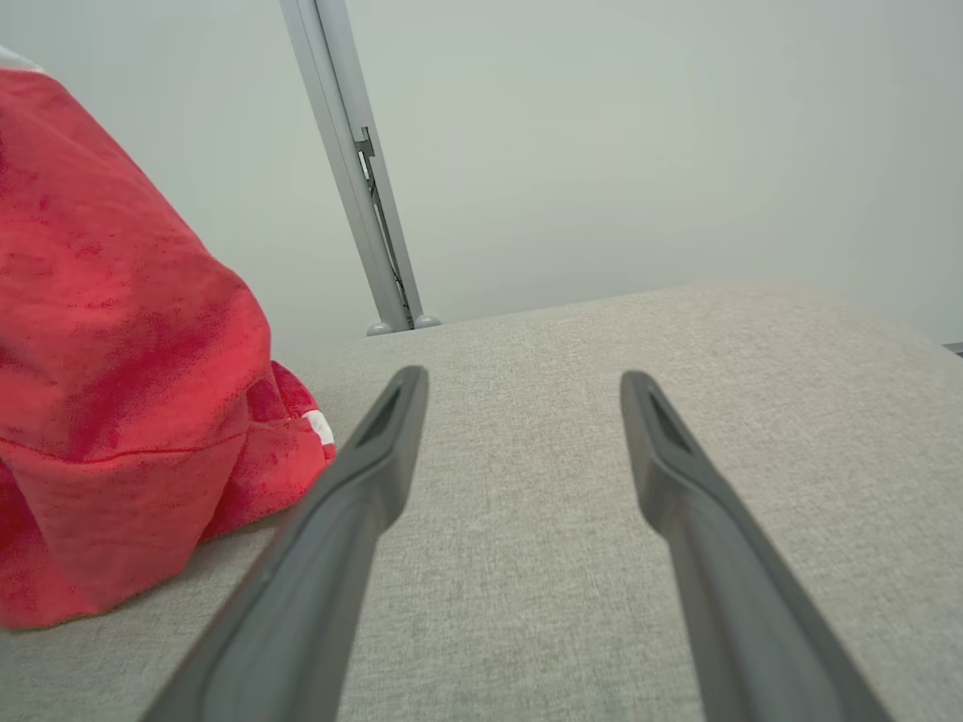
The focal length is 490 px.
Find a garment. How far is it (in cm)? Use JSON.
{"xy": [101, 429], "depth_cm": 17.7}
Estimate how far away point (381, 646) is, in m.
0.178
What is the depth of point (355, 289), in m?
0.685
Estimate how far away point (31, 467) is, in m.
0.158
